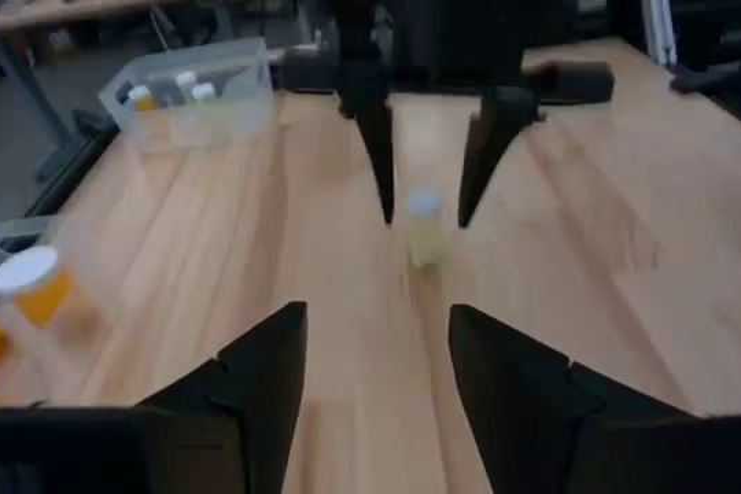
Operator: What's the minimum gripper opening that fits around the small pale bottle at (423,228)? [cm] Answer in a sentence.
Robot: From the image, the width of the small pale bottle at (423,228) is estimated at 2.5 cm.
